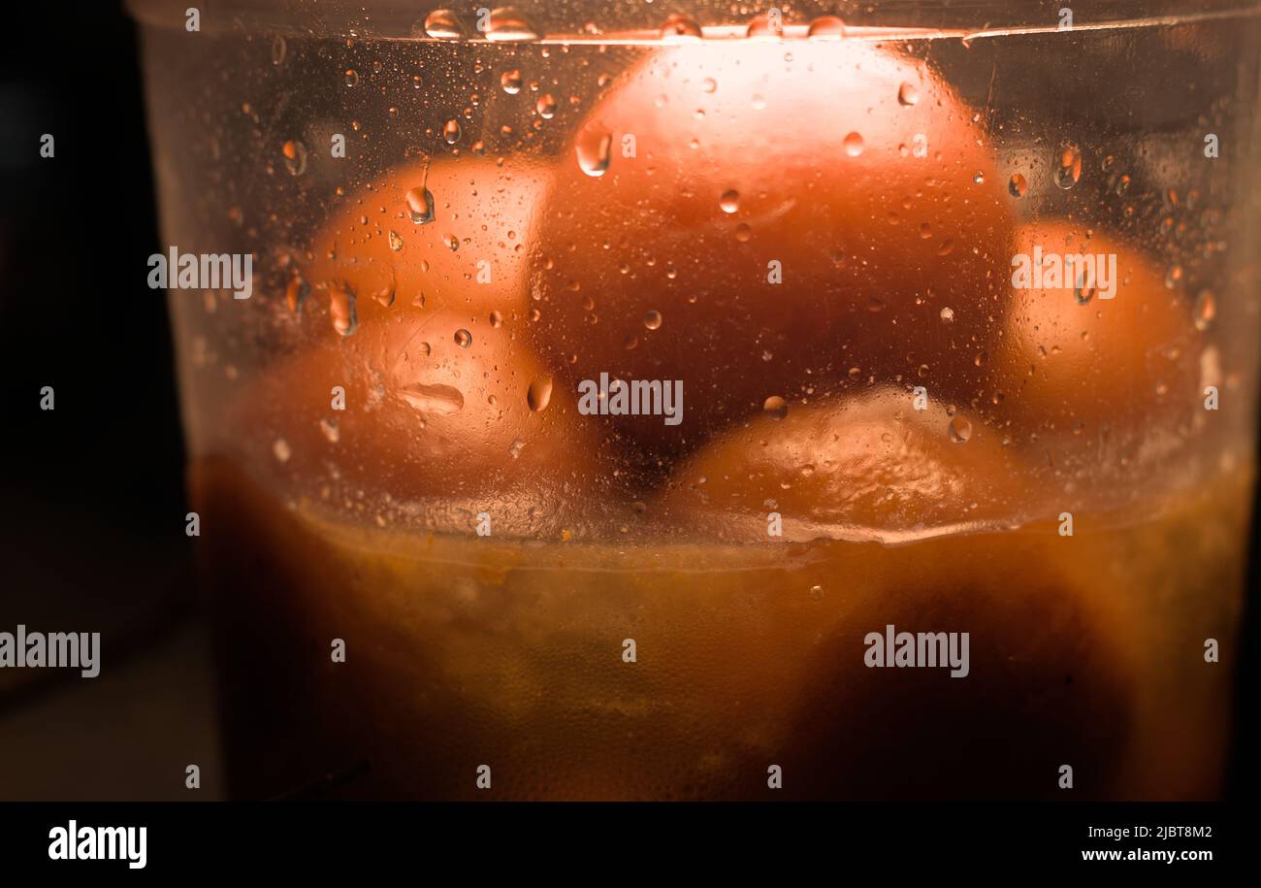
The round brown sweet ball at (769, 231) is roughly 42 millimeters across.
Measured from the camera, the round brown sweet ball at (769, 231) is 180 millimeters away.
